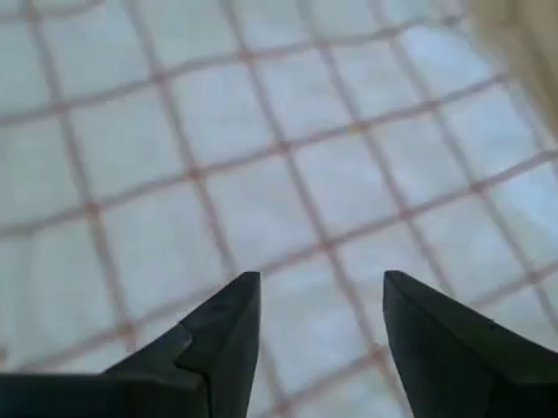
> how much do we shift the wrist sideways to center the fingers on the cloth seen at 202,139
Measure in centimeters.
Left: 5.9 cm.
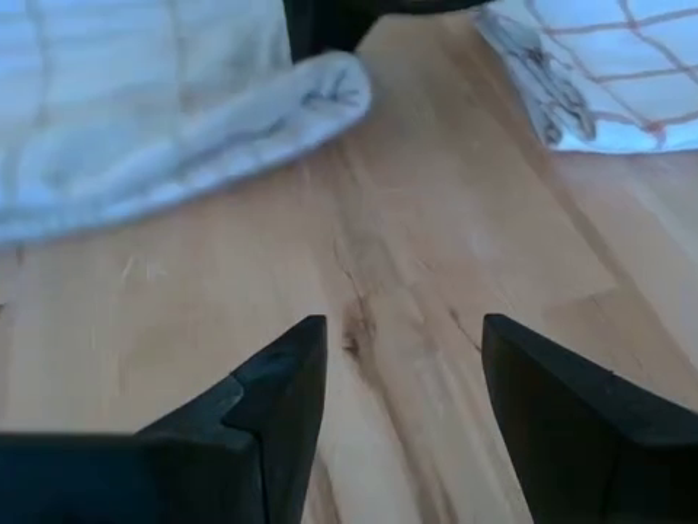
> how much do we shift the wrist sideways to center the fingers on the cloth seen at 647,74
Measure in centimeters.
Right: 17.3 cm.
